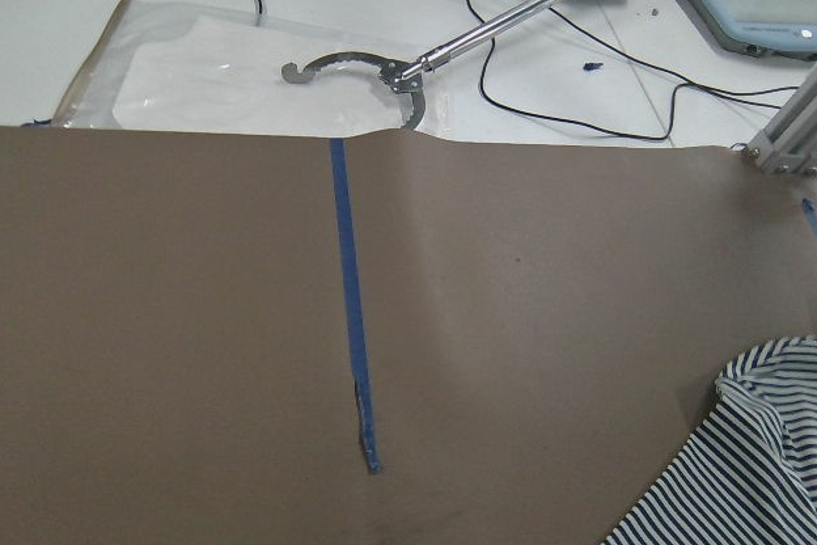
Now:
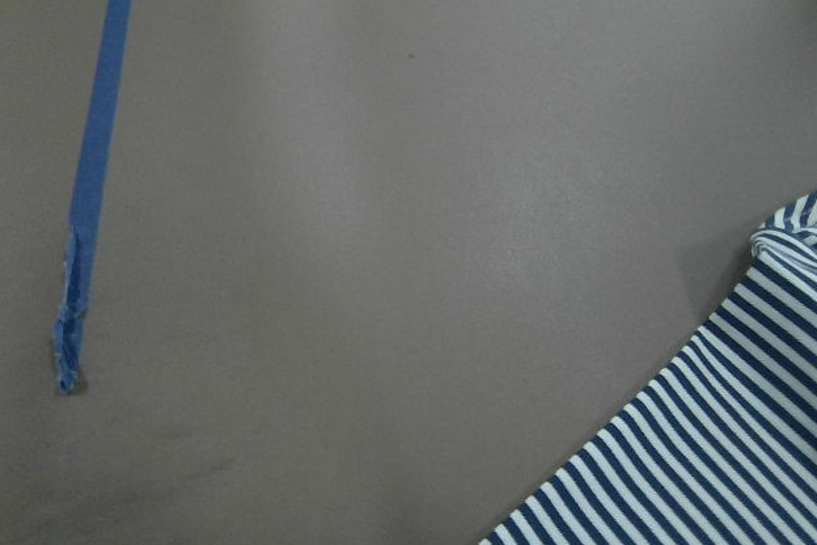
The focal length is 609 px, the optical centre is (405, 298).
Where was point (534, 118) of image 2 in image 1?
[592, 304]
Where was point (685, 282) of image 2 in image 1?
[681, 407]
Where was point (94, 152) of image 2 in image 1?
[354, 327]
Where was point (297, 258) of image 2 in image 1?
[477, 394]
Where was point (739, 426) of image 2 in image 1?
[712, 489]
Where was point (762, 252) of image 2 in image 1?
[722, 395]
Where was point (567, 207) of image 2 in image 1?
[615, 362]
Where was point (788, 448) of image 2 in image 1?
[737, 501]
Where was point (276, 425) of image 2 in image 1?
[483, 489]
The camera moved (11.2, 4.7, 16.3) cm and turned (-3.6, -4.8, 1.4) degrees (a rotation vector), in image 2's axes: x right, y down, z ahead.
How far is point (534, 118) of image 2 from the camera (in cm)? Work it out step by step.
Match in image 1: (592, 304)
Lens distortion: small
Corrected for the turn = (592, 304) rotated by (3.6, 4.8, -1.4) degrees = (649, 260)
Shift in y = 260 - 118 = 142 px
Pixels from centre = 260 - 298 = -38 px
Depth = (focal length * move down - pixels from centre * move ahead) / shift = (609 * 4.7 - (-38) * 16.3) / 142 = (2862.3 - (-619.4)) / 142 = 3481.7 / 142 = 24.5 cm
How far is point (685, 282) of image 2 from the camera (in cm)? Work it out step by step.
Match in image 1: (681, 407)
Lens distortion: small
Corrected for the turn = (681, 407) rotated by (3.6, 4.8, -1.4) degrees = (744, 364)
Shift in y = 364 - 282 = 82 px
Pixels from centre = 364 - 298 = 66 px
Depth = (focal length * move down - pixels from centre * move ahead) / shift = (609 * 4.7 - 66 * 16.3) / 82 = (2862.3 - 1075.8) / 82 = 1786.5 / 82 = 21.8 cm
